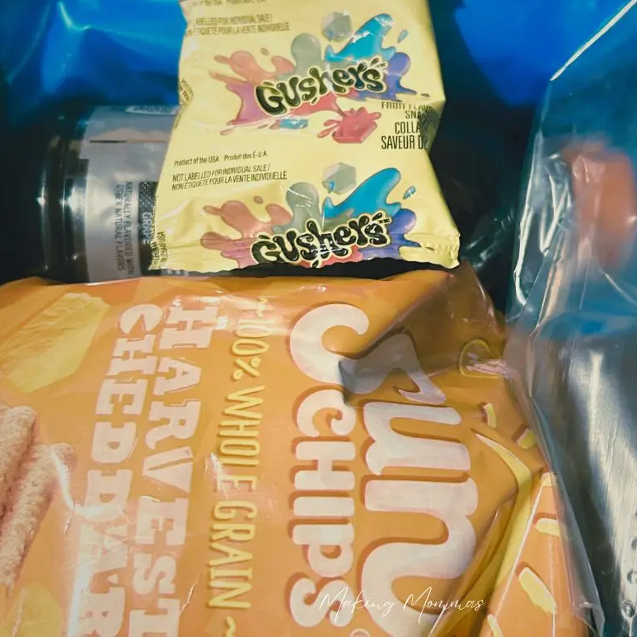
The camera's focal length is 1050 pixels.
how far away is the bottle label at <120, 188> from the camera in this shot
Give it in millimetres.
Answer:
Its depth is about 364 millimetres.
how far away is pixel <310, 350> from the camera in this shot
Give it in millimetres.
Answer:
Its depth is about 310 millimetres.
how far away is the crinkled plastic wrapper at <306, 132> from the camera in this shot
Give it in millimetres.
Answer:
Its depth is about 345 millimetres.
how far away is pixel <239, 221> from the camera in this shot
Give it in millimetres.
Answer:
Its depth is about 338 millimetres.
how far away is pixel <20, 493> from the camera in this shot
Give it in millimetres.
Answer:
Its depth is about 291 millimetres.
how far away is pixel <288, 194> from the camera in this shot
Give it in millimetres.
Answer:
Its depth is about 337 millimetres.
